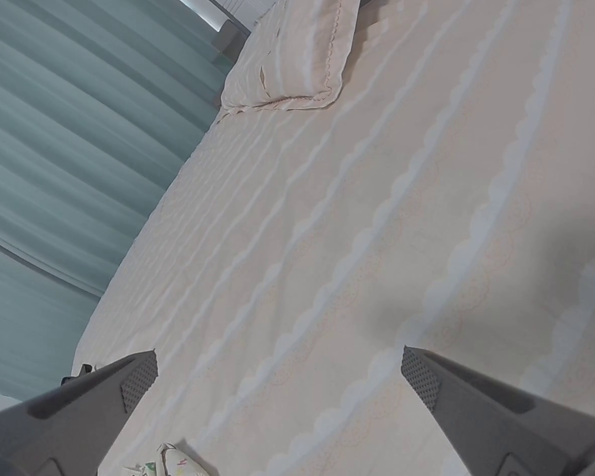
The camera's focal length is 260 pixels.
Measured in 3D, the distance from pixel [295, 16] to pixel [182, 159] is 1188mm.
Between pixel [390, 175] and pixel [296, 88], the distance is 305mm.
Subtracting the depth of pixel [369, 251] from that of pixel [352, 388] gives -45mm.
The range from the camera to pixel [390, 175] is 230mm.
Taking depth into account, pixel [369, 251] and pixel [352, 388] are 103mm apart.
